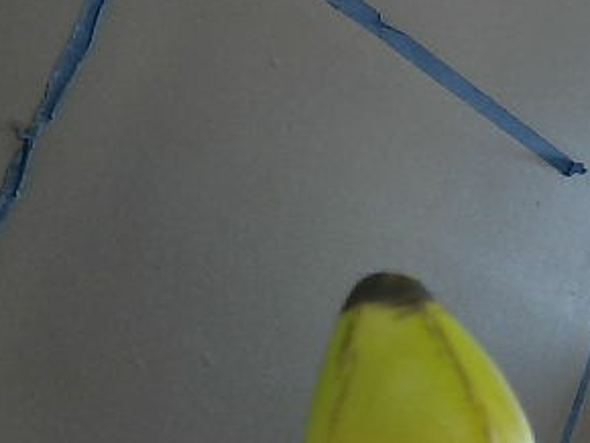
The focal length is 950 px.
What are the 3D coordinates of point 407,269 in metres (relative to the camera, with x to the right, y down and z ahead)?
(0.056, 0.024, 0.465)

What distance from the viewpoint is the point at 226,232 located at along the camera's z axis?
1.282 ft

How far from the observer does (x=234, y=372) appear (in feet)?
1.34

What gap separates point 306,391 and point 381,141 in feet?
0.39

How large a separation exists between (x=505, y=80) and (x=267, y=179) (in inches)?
6.29

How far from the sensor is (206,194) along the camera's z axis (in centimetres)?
38.1

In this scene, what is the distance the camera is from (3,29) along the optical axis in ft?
1.04

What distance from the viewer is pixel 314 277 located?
0.42 meters

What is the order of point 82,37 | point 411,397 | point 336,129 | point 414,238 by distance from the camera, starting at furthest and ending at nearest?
point 414,238 → point 336,129 → point 82,37 → point 411,397

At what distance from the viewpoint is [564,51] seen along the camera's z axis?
51.5 centimetres

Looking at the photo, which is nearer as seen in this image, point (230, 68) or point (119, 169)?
point (119, 169)

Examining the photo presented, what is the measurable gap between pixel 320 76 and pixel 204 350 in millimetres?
125

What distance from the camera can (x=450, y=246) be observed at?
482mm

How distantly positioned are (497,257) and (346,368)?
386 mm

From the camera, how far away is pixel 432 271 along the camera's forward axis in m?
0.48

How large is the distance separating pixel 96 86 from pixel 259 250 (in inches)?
4.03

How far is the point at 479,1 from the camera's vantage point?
46.2cm

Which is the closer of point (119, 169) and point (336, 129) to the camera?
point (119, 169)

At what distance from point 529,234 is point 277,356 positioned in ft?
0.59

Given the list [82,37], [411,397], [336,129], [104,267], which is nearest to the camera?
[411,397]

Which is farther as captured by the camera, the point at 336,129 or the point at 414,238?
the point at 414,238

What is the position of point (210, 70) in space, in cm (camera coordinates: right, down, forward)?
(-3.3, -5.9, 37.1)

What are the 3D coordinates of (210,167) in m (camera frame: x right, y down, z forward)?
(-0.033, -0.022, 0.380)
